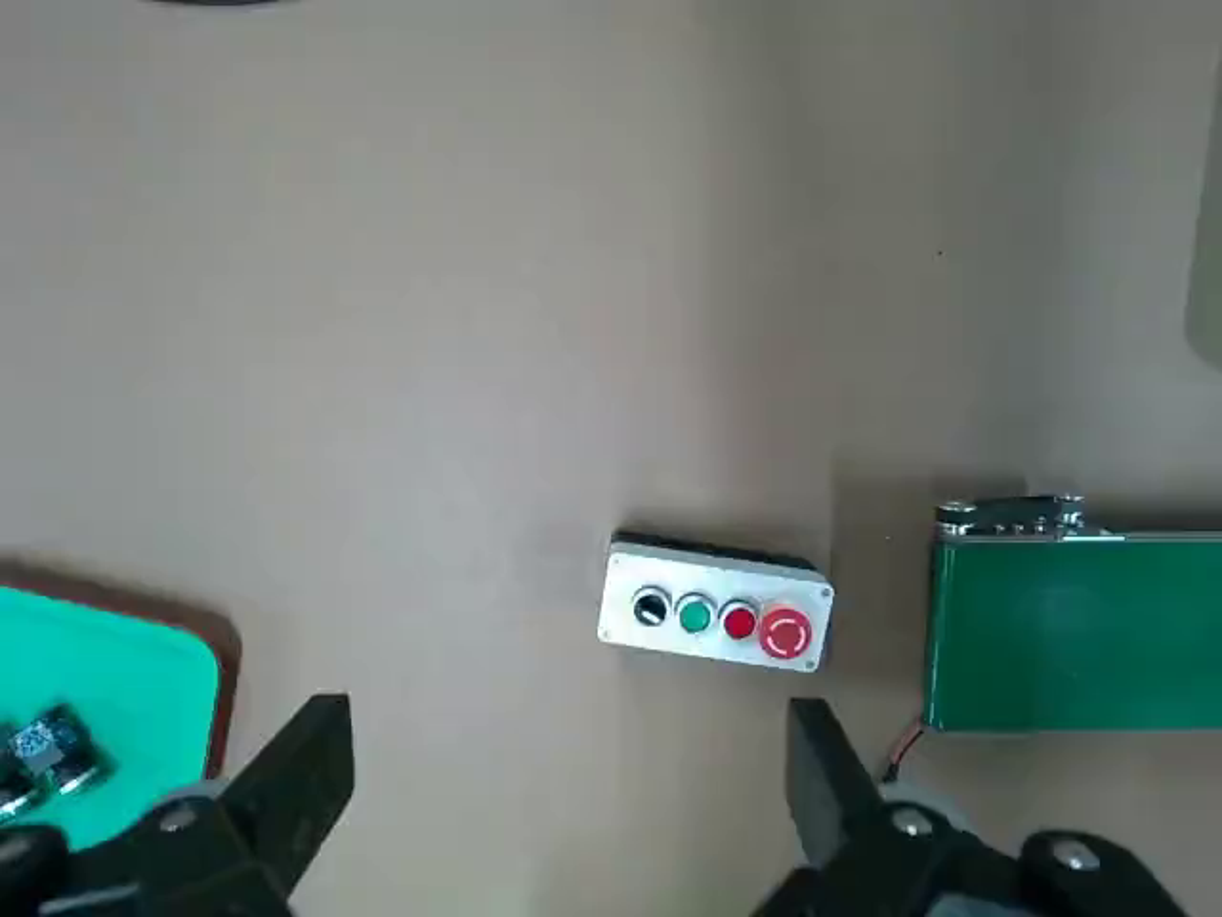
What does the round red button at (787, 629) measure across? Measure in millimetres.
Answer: Approx. 36 mm.
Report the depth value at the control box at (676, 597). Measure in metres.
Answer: Approx. 0.553 m.
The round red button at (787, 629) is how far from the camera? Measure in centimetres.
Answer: Approx. 53.6 cm.
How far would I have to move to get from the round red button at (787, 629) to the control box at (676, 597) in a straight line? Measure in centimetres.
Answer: Approx. 8.3 cm.
